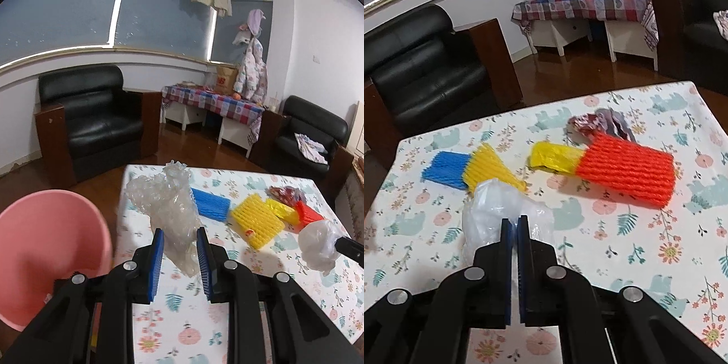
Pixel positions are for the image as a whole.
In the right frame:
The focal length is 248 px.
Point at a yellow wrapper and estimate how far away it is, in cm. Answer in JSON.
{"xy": [551, 157], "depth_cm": 27.0}
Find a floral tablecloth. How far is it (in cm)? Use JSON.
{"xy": [712, 257], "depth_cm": 14.1}
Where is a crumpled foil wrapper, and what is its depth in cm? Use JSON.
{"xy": [599, 122], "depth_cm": 26.7}
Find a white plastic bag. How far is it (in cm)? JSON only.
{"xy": [495, 213], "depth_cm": 13.0}
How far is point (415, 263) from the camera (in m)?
0.239
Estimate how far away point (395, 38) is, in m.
1.373
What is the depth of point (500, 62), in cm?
128.6
